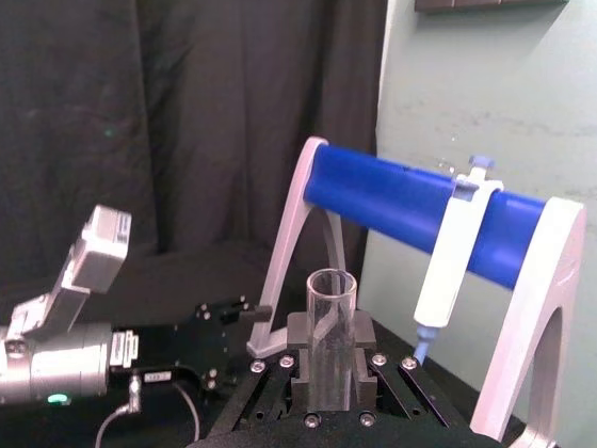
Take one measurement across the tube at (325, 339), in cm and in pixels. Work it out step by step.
Real size ≈ 1.5 cm
Edges: (308, 339), (354, 339)
Apparent size = 354 - 308 = 46 px
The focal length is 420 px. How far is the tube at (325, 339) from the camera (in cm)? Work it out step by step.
Depth = focal length * real size / apparent size = 420 * 1.5 / 46 = 13.7 cm
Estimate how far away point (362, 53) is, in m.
0.897
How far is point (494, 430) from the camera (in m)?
0.308
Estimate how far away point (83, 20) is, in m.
0.624
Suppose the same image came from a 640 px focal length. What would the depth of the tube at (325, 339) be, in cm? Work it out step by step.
Depth = focal length * real size / apparent size = 640 * 1.5 / 46 = 20.9 cm
